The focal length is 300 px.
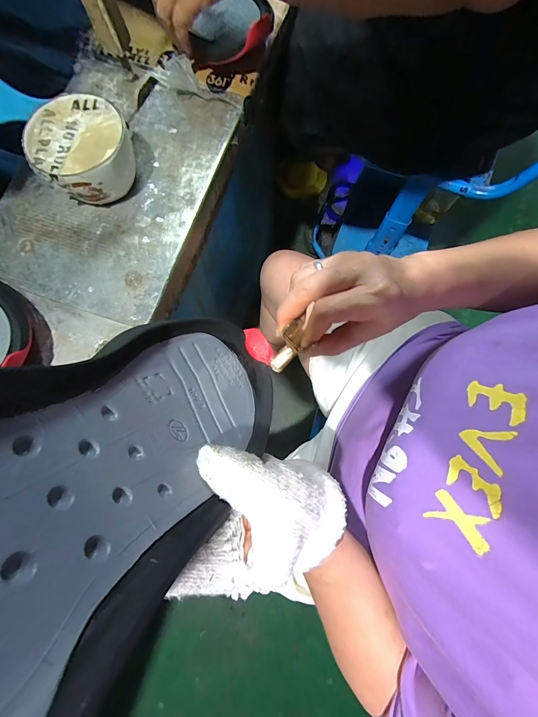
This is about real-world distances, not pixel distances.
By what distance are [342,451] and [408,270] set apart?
0.201 metres

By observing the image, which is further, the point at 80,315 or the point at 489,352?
the point at 80,315

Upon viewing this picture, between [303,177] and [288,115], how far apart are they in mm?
688

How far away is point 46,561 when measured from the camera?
91mm

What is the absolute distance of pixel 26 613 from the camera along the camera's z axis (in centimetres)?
8.1

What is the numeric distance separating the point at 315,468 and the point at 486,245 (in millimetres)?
250

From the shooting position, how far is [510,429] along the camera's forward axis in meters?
0.194

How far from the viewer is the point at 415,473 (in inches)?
8.79

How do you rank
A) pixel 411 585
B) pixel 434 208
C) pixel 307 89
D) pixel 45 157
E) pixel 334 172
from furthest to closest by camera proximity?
1. pixel 334 172
2. pixel 434 208
3. pixel 307 89
4. pixel 45 157
5. pixel 411 585

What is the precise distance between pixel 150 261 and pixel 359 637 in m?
0.407

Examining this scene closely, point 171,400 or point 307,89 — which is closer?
point 171,400

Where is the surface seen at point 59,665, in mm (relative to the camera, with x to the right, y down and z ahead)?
(-53, 78, 77)

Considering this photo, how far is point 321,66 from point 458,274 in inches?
15.17

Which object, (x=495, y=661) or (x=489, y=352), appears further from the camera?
(x=489, y=352)

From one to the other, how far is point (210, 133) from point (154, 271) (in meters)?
0.206

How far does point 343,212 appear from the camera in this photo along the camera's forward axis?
3.749 ft

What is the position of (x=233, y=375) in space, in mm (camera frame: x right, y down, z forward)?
(-29, 14, 250)

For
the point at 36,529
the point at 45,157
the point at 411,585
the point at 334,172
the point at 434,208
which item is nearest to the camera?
the point at 36,529

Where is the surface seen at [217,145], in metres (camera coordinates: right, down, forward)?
(-0.067, -0.275, 0.393)

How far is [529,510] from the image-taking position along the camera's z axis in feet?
0.544

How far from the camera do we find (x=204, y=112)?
407 mm

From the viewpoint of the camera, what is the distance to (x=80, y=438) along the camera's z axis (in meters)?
0.122

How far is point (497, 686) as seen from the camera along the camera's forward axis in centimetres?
14.5
